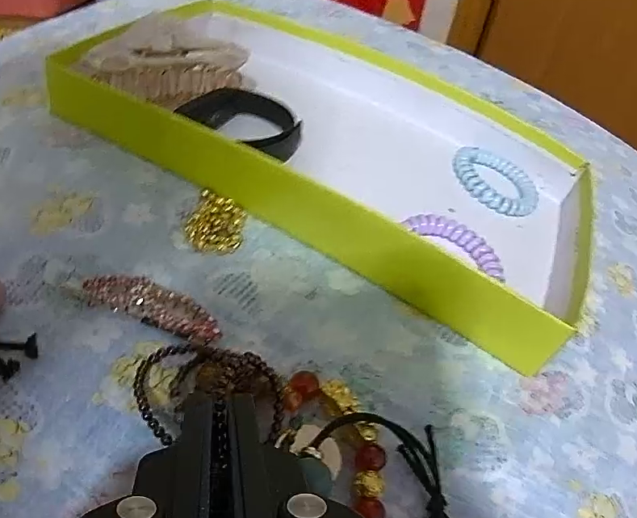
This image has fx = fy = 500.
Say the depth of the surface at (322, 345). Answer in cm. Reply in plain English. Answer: Relative to the camera, the surface at (322, 345) sits at a depth of 17.3 cm.
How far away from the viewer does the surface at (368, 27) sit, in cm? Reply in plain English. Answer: The surface at (368, 27) is at a depth of 43.2 cm.
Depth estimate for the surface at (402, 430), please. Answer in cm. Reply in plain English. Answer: The surface at (402, 430) sits 15.3 cm from the camera.
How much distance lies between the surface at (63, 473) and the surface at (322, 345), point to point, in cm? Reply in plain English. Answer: The actual distance between the surface at (63, 473) and the surface at (322, 345) is close to 9.6 cm.
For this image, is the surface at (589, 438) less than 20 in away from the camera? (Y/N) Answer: Y
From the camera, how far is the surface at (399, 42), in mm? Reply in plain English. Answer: The surface at (399, 42) is at a depth of 418 mm.
